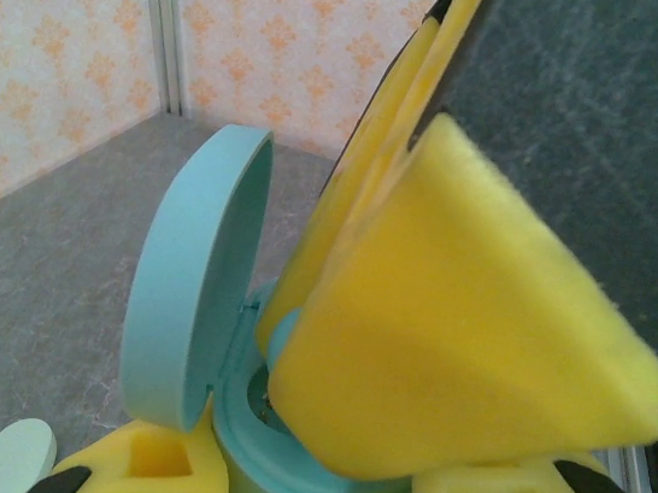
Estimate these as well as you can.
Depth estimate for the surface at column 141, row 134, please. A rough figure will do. 29 in
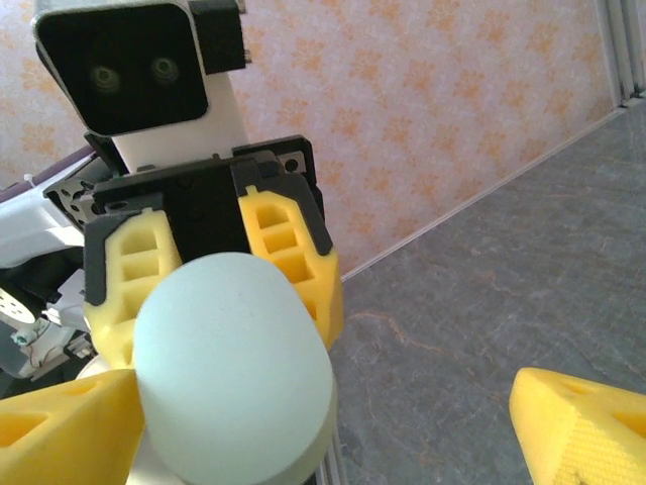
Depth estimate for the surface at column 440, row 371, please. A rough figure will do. 19 in
